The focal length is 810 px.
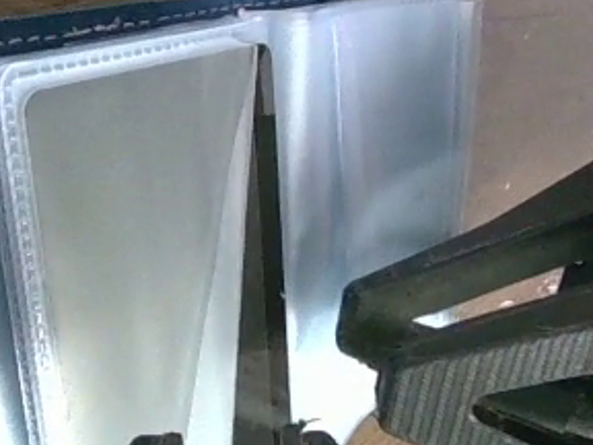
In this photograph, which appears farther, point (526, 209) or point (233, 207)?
point (526, 209)

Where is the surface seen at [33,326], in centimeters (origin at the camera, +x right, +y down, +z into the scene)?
(-3.5, 1.4, 10.5)

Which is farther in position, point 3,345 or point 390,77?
point 390,77

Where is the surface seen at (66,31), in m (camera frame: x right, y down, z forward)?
(-0.034, -0.028, 0.115)

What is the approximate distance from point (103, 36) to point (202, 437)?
7.0cm

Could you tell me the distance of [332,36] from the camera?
155mm

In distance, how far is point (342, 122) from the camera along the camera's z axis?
163mm

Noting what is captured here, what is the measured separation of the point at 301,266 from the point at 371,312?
0.052 ft

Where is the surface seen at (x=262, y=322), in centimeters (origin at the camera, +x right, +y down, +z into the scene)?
(-0.6, 1.8, 14.9)

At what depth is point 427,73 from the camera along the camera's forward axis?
0.183 meters

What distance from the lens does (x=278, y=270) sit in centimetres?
15.2

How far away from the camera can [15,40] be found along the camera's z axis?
10.8 centimetres

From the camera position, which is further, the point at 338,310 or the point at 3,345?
the point at 338,310

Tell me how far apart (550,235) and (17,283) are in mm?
104

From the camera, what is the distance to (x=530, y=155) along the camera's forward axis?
0.950ft

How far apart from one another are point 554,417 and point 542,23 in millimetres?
153

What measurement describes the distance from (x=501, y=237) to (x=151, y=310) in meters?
0.072

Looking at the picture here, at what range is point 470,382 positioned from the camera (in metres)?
0.136

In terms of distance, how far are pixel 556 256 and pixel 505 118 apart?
0.111 m

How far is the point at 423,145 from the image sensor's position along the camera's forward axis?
0.186 meters

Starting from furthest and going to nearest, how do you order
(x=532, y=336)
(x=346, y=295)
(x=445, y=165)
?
1. (x=445, y=165)
2. (x=346, y=295)
3. (x=532, y=336)

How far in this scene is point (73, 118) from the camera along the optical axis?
0.348 ft

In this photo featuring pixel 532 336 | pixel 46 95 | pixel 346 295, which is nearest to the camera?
pixel 46 95
